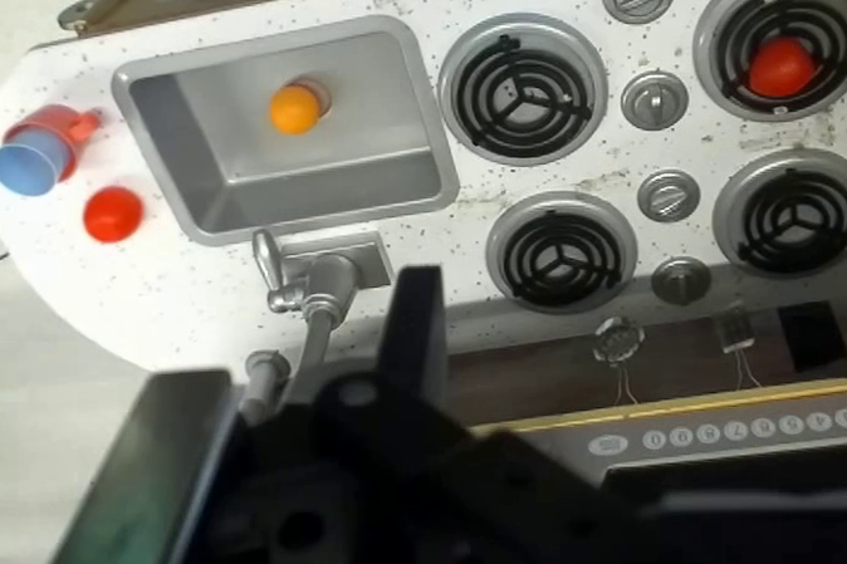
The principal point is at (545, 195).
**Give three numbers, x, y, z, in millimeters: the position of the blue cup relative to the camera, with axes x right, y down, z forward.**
-383, -23, 696

